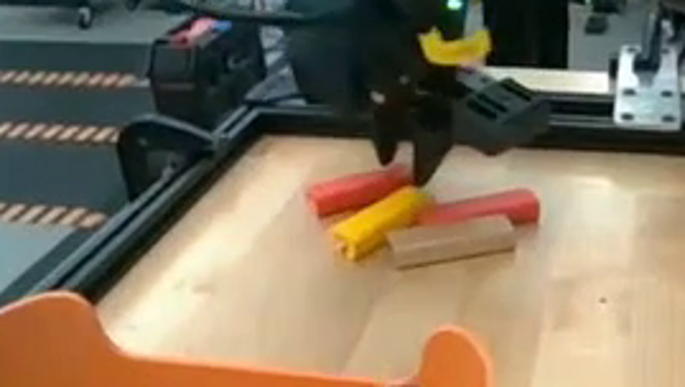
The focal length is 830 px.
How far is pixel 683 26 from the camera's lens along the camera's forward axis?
58.4 centimetres

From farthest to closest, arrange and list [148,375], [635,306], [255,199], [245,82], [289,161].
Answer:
1. [245,82]
2. [289,161]
3. [255,199]
4. [635,306]
5. [148,375]

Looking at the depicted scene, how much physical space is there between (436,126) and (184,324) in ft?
0.593

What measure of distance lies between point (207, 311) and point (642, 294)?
0.245 m

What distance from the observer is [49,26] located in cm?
418.9

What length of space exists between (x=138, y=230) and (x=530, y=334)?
25.8 centimetres

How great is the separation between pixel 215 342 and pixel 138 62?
10.940ft

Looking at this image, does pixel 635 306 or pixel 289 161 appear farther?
pixel 289 161

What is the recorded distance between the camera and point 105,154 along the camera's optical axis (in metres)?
2.852

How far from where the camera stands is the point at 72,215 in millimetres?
2482

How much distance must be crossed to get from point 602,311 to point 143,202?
303 mm

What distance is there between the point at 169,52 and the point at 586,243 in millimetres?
2087

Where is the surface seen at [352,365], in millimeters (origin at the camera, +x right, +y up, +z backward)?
(6, -87, -419)

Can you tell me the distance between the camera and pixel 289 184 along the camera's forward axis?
613 millimetres

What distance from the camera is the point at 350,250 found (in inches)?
20.03

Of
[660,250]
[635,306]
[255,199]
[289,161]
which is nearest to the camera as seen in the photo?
[635,306]

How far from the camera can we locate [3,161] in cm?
286.8

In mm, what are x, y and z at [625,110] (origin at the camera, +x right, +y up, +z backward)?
(215, 64, -614)

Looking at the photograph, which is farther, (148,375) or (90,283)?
(90,283)

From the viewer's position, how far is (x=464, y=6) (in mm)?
467

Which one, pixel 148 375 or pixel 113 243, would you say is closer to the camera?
pixel 148 375

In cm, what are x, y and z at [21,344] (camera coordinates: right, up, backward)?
(-12.6, -6.2, -35.4)

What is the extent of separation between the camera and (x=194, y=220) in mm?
580
